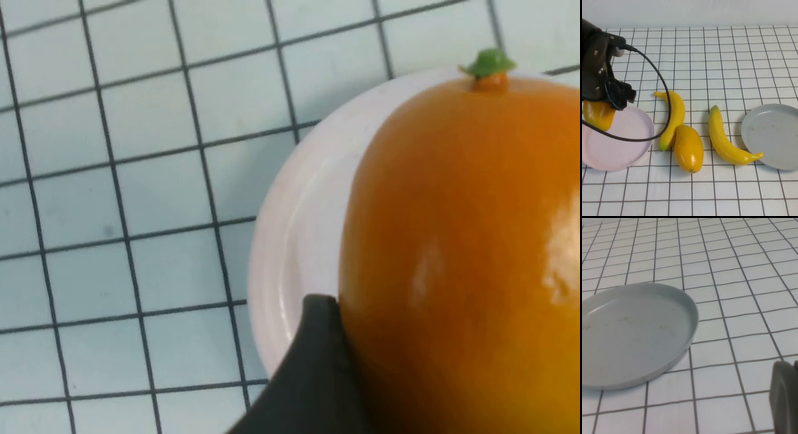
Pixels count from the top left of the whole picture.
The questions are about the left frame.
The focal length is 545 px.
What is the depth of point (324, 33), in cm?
25.9
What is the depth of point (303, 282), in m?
0.258
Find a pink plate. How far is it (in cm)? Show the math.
Position in the image: (290, 227)
Opposite edges: (252, 329), (400, 77)
Span in pixels = √((400 − 252)² + (329 − 77)²) = 292 px
Real span ≈ 12.7 cm
Depth = focal length × real span ÷ span in pixels = 545 × 12.7 ÷ 292 = 23.7 cm
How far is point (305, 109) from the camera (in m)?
0.261
